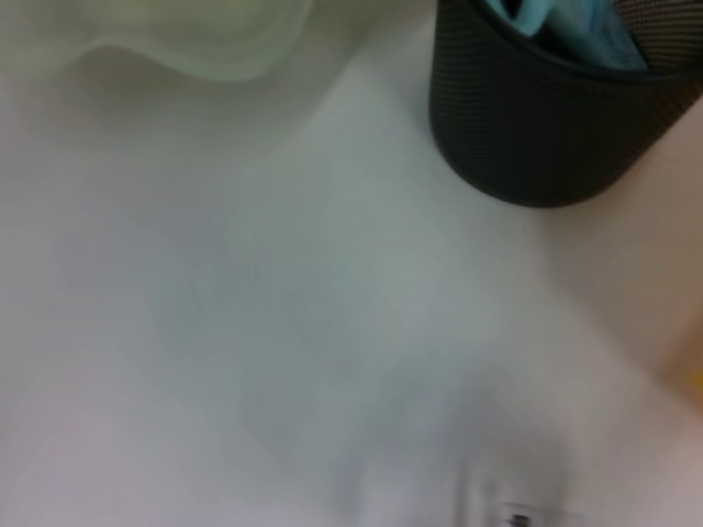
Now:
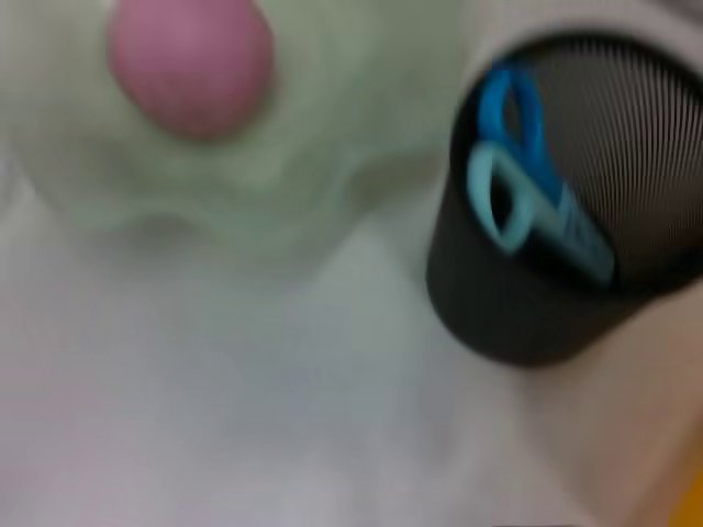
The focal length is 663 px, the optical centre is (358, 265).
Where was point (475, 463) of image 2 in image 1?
[495, 315]
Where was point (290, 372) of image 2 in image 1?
[286, 236]
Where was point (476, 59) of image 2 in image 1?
out of view
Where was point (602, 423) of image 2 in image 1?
[636, 260]
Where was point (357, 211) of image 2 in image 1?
[345, 50]
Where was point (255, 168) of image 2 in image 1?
[224, 9]
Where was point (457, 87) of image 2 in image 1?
out of view
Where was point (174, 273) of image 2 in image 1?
[147, 139]
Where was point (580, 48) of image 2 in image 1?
out of view
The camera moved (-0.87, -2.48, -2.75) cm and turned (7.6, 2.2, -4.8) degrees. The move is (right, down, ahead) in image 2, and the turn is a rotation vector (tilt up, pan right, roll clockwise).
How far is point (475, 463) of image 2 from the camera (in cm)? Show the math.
In image 1: (495, 315)
Lens distortion: small
Corrected for the turn = (495, 315) rotated by (-7.6, -2.2, 4.8) degrees = (463, 415)
Shift in y = 415 − 463 = -48 px
Pixels from centre = 415 − 265 = 150 px
Depth = (focal length × move down − pixels from centre × move ahead) ÷ shift = (663 × (-2.48) − 150 × (-2.75)) ÷ (-48) = (-1644.24 − (-412.5)) ÷ (-48) = -1231.74 ÷ (-48) = 25.7 cm
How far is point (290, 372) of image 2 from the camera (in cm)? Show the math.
In image 1: (286, 236)
Lens distortion: small
Corrected for the turn = (286, 236) rotated by (-7.6, -2.2, 4.8) degrees = (259, 317)
Shift in y = 317 − 372 = -55 px
Pixels from centre = 317 − 265 = 52 px
Depth = (focal length × move down − pixels from centre × move ahead) ÷ shift = (663 × (-2.48) − 52 × (-2.75)) ÷ (-55) = (-1644.24 − (-143)) ÷ (-55) = -1501.24 ÷ (-55) = 27.3 cm
